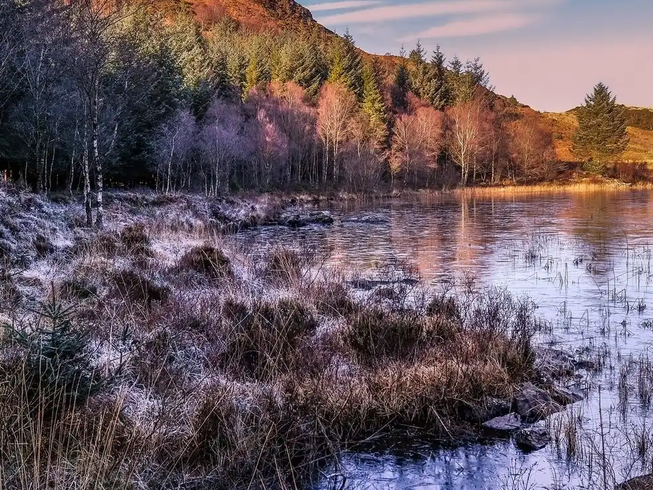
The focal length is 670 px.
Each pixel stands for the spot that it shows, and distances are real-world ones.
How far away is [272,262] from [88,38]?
14.2 m

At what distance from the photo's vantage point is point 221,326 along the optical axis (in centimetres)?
895

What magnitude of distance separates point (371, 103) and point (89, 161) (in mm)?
46719

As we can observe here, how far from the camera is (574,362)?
356 inches

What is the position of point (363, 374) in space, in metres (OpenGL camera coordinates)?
(0.43, -1.48, -7.59)

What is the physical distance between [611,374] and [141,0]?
3054 inches

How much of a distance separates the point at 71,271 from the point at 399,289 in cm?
638

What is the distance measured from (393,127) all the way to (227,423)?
74.8 meters

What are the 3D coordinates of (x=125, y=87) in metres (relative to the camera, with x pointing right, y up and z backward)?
(-9.27, 7.23, -31.05)

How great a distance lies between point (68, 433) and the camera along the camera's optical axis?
495 centimetres

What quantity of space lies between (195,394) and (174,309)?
353 cm

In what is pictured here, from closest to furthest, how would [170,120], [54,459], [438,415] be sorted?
[54,459]
[438,415]
[170,120]

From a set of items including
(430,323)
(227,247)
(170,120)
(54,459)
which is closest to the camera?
(54,459)

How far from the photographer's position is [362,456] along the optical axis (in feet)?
20.2

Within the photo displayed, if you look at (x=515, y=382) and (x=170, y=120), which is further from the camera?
(x=170, y=120)

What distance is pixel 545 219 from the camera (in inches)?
1348

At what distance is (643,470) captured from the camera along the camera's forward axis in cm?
558

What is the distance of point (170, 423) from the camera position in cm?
574

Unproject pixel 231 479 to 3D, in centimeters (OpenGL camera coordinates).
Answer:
(-75, -185, -518)

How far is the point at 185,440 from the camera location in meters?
5.43

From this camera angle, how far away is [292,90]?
68.7 m

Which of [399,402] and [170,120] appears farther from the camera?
[170,120]

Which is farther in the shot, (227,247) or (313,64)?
(313,64)
